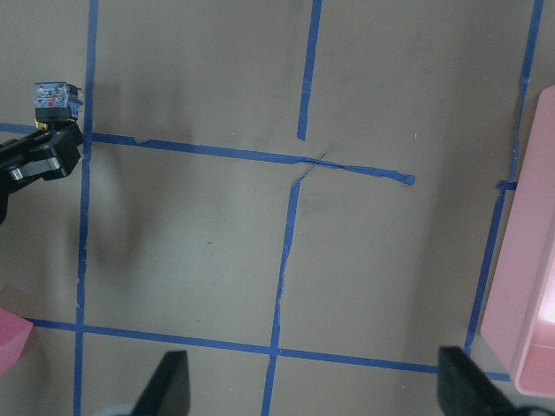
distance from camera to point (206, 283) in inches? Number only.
19.8

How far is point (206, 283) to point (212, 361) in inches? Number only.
4.1

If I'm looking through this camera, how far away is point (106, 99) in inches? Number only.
18.3

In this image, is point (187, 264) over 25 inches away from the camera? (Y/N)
N

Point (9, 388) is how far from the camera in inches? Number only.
21.0

